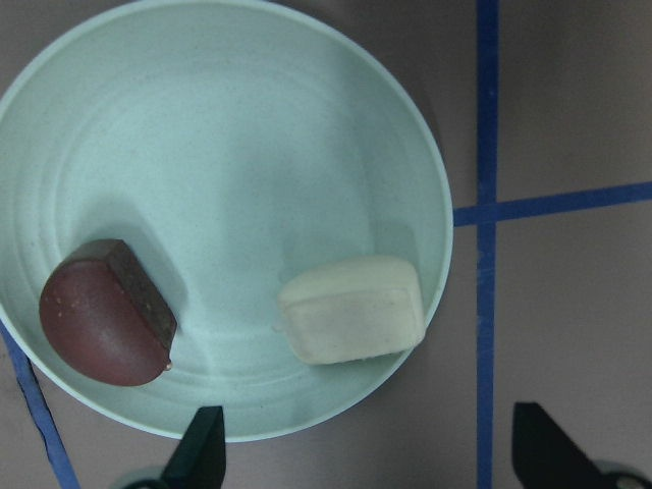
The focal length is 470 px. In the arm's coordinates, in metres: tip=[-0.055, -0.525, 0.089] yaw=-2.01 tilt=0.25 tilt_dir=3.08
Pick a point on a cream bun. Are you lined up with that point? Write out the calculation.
Cream bun: at (356, 308)
Going straight down, the gripper lands at: (347, 345)
Gap right in the image ≈ 0.003 m
Gap up in the image ≈ 0.017 m
Image right, in the arm's axes = (cos(yaw), sin(yaw)) = (cos(-2.01), sin(-2.01)) = (-0.425, -0.905)
Image up, in the arm's axes = (-sin(yaw), cos(yaw)) = (0.905, -0.425)
Move = gap right * image right + gap up * image up = 0.003 * (-0.425, -0.905) + 0.017 * (0.905, -0.425) = (0.014, -0.010) m
Goal = tip + move = (-0.055, -0.525) + (0.014, -0.010) = (-0.041, -0.535) m
Length of the move = sqrt(0.014^2 + (-0.010)^2) = 0.017 m
Lined up (within 0.02 m)? 0.017 < 0.02, so yes
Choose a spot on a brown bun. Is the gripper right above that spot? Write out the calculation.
Brown bun: at (107, 325)
Going straight down, the gripper lands at: (347, 345)
Gap right in the image ≈ -0.099 m
Gap up in the image ≈ 0.014 m
Image right, in the arm's axes = (cos(yaw), sin(yaw)) = (cos(-2.01), sin(-2.01)) = (-0.425, -0.905)
Image up, in the arm's axes = (-sin(yaw), cos(yaw)) = (0.905, -0.425)
Move = gap right * image right + gap up * image up = -0.099 * (-0.425, -0.905) + 0.014 * (0.905, -0.425) = (0.055, 0.084) m
Goal = tip + move = (-0.055, -0.525) + (0.055, 0.084) = (0.000, -0.441) m
Length of the move = sqrt(0.055^2 + 0.084^2) = 0.100 m
Lined up (within 0.02 m)? 0.100 >= 0.02, so no
